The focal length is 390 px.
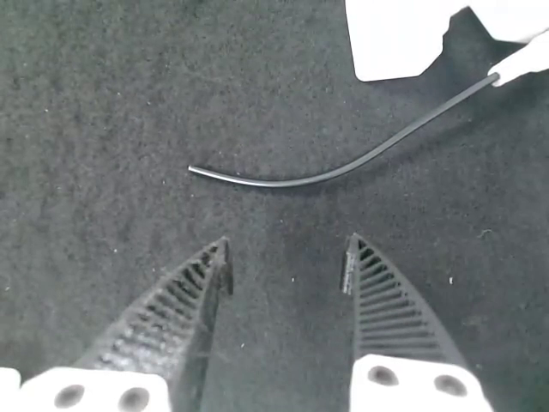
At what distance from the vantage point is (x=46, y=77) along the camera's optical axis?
170 mm

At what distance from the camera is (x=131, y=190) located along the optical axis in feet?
0.528

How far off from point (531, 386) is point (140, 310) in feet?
0.470

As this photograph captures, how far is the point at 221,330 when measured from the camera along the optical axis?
0.496ft

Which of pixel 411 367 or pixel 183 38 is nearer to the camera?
pixel 411 367

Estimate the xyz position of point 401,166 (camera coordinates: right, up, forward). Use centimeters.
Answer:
(5.3, 1.4, 15.7)

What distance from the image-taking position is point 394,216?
15.4cm

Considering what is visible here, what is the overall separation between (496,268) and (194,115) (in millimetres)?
134

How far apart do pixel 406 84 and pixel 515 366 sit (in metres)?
0.116

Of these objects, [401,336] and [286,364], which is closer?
[401,336]

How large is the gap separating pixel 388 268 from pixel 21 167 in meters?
0.152

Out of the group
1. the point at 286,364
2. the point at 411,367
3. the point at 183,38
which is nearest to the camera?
the point at 411,367

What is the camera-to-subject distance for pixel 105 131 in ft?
0.541

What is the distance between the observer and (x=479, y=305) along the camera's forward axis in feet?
0.484

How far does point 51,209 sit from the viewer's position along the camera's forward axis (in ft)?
0.531

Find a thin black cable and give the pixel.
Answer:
[341,171]

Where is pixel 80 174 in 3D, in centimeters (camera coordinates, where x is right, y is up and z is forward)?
(-7.9, 1.1, 16.3)

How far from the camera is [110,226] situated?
0.523 ft
